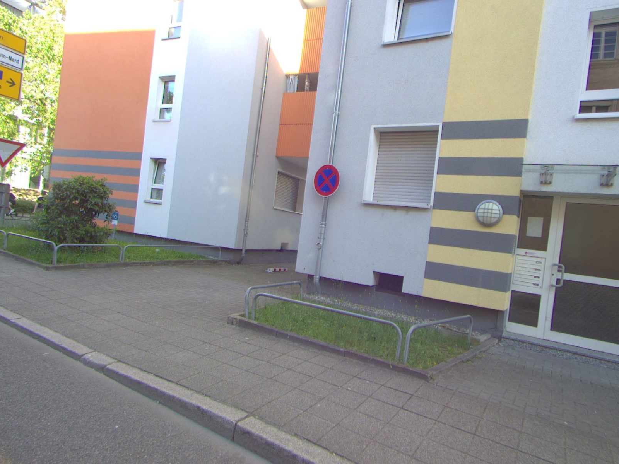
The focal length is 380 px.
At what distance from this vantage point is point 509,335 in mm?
5669

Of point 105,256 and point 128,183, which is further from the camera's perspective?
point 128,183

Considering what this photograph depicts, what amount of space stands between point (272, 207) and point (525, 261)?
913cm

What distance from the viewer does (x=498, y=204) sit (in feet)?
18.4

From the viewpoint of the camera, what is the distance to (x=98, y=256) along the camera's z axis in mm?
9370

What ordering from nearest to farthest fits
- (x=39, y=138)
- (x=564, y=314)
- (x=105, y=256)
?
(x=564, y=314) < (x=105, y=256) < (x=39, y=138)

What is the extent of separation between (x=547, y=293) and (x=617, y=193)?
64.5 inches

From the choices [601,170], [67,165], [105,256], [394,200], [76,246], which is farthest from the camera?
[67,165]

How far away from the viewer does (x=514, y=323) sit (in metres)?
5.81

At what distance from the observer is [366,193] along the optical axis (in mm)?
6886

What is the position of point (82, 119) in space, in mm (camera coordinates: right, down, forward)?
(-8970, -4299, 15793)

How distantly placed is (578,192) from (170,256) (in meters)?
9.62

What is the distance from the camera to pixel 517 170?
5542 mm

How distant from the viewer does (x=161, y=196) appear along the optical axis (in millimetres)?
13971

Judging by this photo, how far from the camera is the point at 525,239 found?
19.1 feet

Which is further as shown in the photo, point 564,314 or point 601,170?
point 564,314

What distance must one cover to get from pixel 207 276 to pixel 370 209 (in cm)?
463

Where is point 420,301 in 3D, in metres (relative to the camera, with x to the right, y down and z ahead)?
(1.89, 1.13, 6.36)

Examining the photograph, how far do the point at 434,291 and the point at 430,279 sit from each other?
7.8 inches

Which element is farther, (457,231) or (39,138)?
(39,138)

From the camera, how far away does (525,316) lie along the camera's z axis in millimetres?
5778

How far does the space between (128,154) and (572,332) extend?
47.7 feet

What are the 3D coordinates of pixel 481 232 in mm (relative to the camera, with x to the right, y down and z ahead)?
(2659, 7, 5774)
